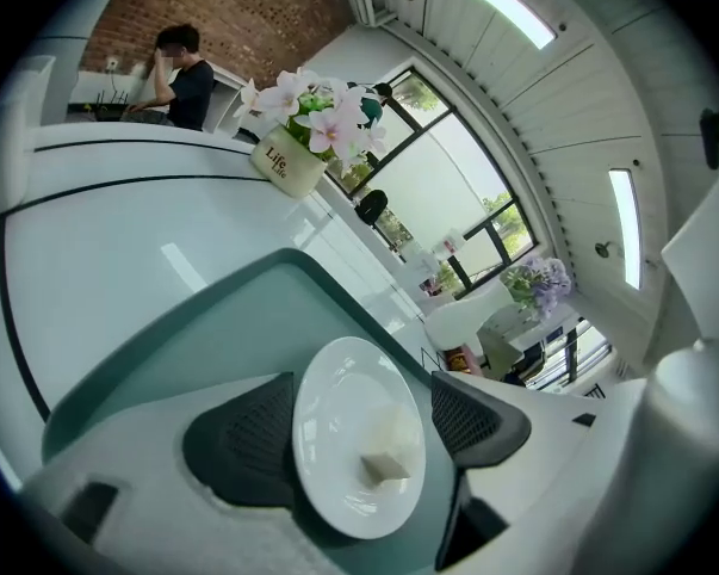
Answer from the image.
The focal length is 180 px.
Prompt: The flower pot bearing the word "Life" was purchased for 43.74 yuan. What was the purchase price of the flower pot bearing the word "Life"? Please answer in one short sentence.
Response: The flower pot was purchased for 43.74 yuan.

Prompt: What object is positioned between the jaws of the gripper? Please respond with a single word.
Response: Plate

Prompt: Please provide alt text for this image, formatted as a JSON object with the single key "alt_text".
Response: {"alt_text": "Fisheye view of a gripper with black jaws on either side of a white plate over a green tray, on a white table with a pot of pink flowers in a bright room."}

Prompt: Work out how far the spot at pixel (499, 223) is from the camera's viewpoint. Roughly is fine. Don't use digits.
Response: Two thousand four hundred forty-two millimetres.

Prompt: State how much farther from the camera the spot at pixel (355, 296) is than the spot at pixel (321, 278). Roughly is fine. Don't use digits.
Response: Sixty-one millimetres.

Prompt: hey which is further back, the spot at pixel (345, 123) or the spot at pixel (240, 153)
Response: The spot at pixel (240, 153).

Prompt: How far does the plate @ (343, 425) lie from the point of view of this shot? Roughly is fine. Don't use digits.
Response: One hundred millimetres.

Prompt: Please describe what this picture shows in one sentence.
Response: A wide-angle view from a gripper shows a white plate with a small pale piece on it above a green tray on a glossy white table, with potted flowers, a seated person, a brick wall and large windows in the background.

